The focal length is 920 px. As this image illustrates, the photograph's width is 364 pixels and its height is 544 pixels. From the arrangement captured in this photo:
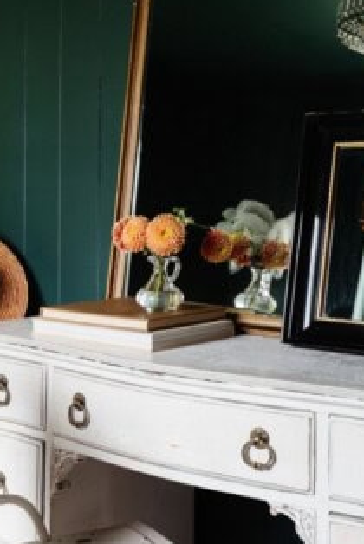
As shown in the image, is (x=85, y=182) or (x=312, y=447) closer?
(x=312, y=447)

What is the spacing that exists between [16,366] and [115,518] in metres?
0.51

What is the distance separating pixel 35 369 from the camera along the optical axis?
2.01 m

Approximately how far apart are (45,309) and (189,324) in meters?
0.34

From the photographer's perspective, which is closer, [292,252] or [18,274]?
[292,252]

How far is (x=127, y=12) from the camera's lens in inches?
101

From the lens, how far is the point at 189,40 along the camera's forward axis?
2.37 m

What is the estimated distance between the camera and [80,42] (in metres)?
2.71

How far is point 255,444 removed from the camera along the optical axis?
1.67 metres

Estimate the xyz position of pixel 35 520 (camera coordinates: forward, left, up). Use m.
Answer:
(1.89, 0.29, -0.49)

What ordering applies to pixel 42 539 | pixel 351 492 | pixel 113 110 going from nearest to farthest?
pixel 351 492
pixel 42 539
pixel 113 110

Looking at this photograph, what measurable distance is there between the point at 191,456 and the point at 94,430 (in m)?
0.25

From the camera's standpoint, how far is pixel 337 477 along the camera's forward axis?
157 centimetres

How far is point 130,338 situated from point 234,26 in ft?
2.82

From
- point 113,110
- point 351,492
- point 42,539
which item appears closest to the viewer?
point 351,492

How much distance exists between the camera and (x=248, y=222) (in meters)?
2.22

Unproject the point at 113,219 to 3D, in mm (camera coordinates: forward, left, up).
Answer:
(2620, 196, 152)

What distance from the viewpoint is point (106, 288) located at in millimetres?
2627

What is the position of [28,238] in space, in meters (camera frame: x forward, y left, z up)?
(2.90, 0.48, 0.11)

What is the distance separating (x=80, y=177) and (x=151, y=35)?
0.51 m

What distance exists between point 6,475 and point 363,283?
0.91m

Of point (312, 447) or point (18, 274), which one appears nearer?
point (312, 447)

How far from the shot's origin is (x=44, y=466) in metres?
2.03
